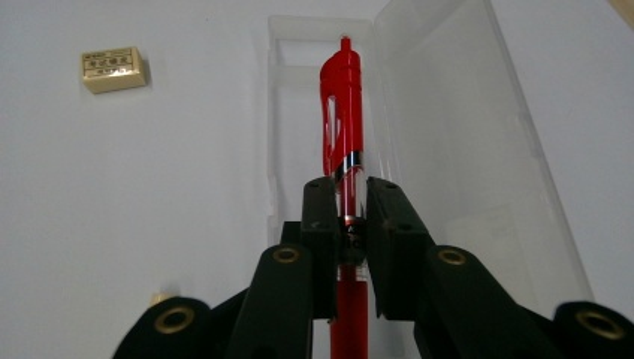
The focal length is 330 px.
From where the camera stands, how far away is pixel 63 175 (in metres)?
0.181

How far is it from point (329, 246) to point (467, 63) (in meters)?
0.128

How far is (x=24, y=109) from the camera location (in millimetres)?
193

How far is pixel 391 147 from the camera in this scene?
211mm

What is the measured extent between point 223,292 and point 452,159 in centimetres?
13.3

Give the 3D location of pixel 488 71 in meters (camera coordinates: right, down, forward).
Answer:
(0.076, -0.048, 0.142)

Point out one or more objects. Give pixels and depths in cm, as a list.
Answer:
- red pen [341,112]: 9.8 cm

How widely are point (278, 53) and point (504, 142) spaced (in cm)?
16.1

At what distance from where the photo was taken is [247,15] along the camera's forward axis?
0.240m

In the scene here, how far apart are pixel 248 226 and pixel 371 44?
15.9 cm

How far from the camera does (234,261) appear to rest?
0.174 meters

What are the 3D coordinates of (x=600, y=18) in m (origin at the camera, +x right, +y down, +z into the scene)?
(0.250, -0.141, 0.285)

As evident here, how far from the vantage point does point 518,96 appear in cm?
13.0

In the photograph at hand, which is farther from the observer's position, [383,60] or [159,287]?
[383,60]

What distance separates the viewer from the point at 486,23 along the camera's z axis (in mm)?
145

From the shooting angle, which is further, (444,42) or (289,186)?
(289,186)

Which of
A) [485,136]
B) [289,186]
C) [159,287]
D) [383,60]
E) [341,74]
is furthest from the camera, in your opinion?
[383,60]

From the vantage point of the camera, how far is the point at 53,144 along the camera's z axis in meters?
0.187
